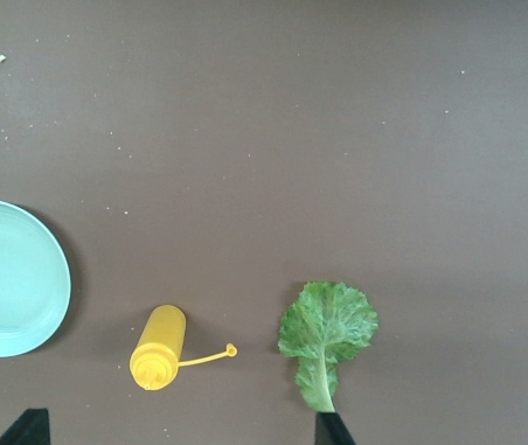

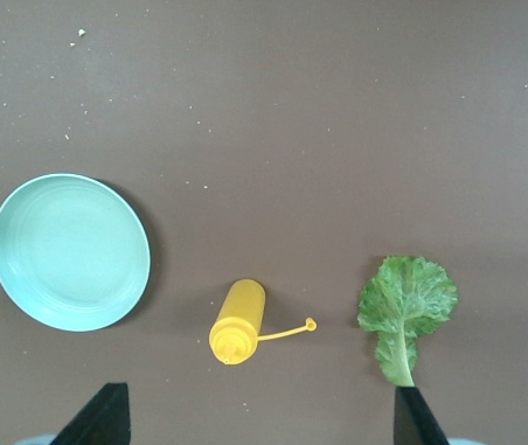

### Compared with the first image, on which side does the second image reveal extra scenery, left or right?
left

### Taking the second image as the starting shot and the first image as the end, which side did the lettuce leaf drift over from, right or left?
right

